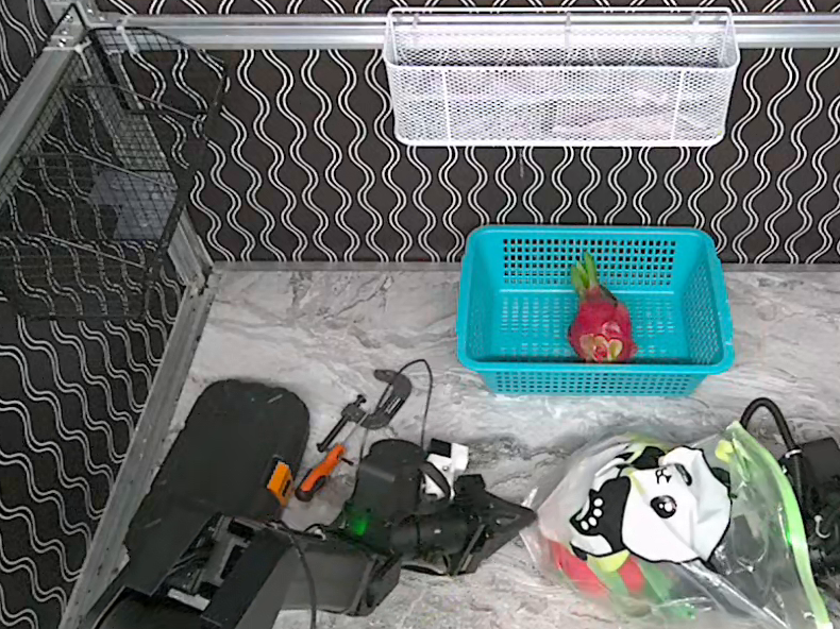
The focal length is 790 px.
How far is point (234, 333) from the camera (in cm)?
115.6
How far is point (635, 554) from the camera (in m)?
0.787
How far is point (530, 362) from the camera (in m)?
1.120
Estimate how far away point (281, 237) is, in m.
1.235
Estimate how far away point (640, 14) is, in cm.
97.6
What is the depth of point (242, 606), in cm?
48.5
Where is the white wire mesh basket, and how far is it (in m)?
(559, 81), 1.053 m
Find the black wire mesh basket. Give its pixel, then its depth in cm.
(84, 191), 96.7 cm
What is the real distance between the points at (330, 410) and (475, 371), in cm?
20.2
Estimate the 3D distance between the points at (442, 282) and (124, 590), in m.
0.779
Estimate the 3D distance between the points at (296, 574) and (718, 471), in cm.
47.0
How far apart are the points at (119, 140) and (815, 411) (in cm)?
99.7
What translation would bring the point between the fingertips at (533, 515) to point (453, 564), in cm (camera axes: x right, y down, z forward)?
-8.6, 4.3, -4.8
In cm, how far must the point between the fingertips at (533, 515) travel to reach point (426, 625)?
16.9
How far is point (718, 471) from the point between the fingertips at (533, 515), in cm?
21.6
